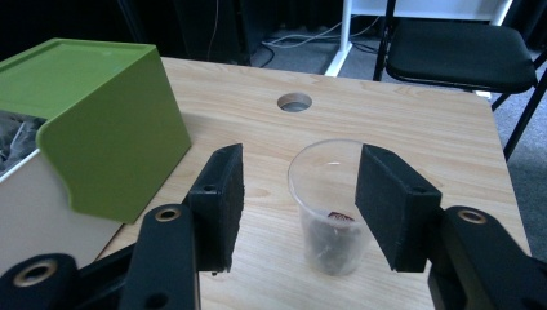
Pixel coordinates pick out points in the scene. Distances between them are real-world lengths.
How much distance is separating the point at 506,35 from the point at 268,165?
99.8 centimetres

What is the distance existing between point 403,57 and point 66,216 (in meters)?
0.883

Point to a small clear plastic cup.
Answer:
[329,207]

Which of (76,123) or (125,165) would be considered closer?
(76,123)

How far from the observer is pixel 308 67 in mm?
1707

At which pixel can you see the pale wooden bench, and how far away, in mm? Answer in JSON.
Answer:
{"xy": [413, 129], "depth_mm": 341}

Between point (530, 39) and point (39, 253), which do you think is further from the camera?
point (530, 39)

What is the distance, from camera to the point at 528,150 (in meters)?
1.104

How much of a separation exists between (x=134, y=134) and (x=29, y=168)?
0.284 ft

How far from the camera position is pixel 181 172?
0.320 metres

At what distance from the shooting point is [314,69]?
169.3 centimetres

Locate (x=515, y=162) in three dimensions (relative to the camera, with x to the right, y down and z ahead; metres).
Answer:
(0.929, 0.028, 1.067)

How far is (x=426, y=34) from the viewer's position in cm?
92.1

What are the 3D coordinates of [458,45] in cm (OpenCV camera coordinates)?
(56.4, -33.1, 84.6)

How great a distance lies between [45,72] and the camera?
24.8 centimetres

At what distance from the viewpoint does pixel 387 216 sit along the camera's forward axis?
0.269 feet

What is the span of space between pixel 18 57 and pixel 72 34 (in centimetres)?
118.5

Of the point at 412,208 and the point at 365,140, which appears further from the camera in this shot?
the point at 365,140

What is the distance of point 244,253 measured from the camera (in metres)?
0.243
